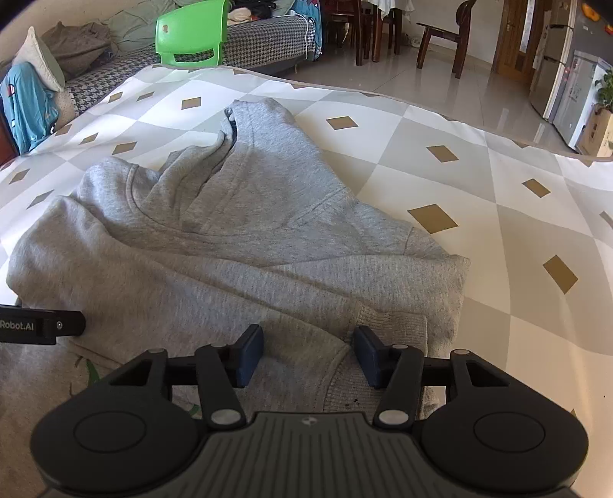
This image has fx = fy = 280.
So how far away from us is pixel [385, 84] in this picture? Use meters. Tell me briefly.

The depth of pixel [385, 84] is 1.450 meters.

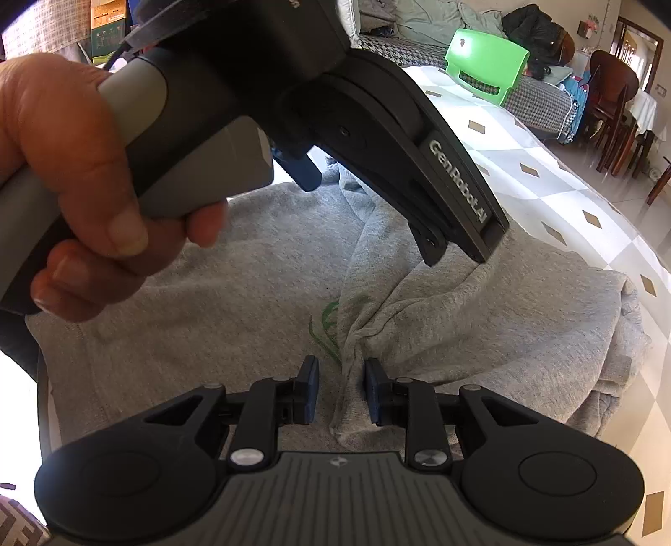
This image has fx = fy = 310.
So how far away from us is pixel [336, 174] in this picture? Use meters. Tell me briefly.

The depth of pixel [336, 174] is 0.323 meters.

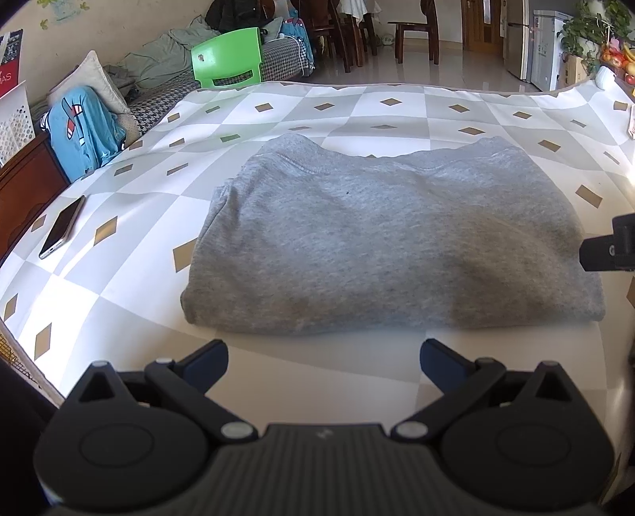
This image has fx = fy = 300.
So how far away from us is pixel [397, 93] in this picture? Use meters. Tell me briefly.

The depth of pixel [397, 93] is 0.672 meters.

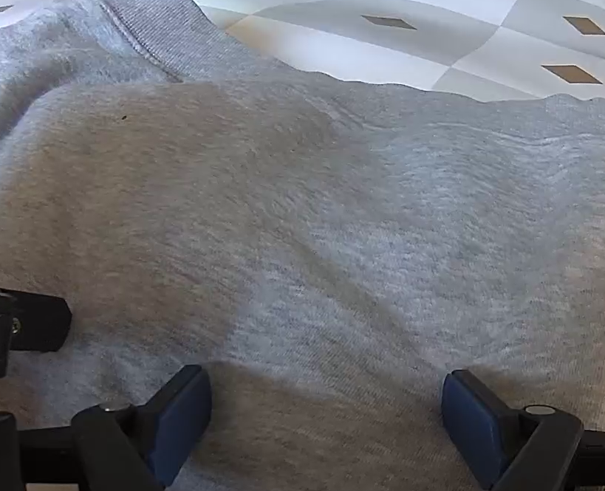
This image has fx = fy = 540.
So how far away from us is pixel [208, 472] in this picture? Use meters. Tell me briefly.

The depth of pixel [208, 472] is 0.134 meters.

